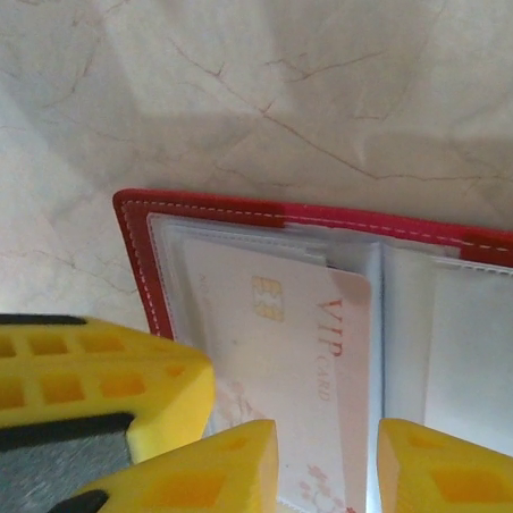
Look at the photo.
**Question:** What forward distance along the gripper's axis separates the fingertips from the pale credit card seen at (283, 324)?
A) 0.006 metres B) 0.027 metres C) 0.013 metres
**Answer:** B

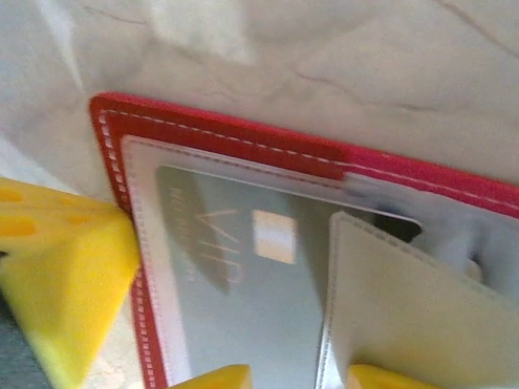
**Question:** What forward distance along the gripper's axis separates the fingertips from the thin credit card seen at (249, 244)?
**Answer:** 0.008 metres

